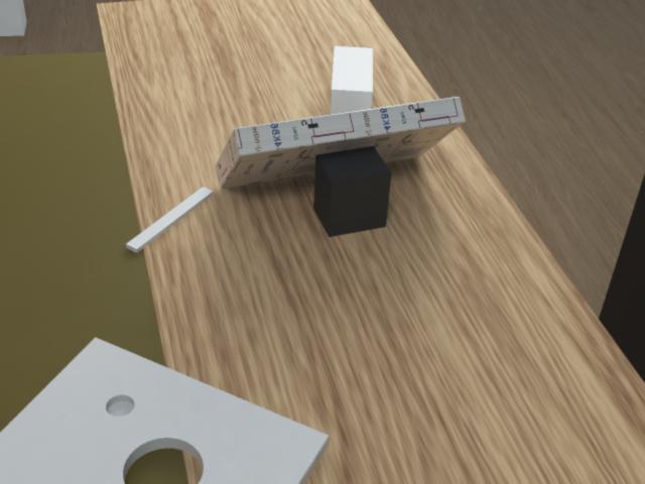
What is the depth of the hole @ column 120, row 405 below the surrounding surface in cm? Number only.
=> 0.5
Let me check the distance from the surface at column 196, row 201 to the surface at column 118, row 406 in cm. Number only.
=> 18.3
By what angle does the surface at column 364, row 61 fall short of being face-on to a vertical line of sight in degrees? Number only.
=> 0
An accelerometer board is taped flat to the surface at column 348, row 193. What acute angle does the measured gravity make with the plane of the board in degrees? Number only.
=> 0
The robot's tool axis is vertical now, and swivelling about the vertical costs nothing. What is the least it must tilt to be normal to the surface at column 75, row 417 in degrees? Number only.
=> 0
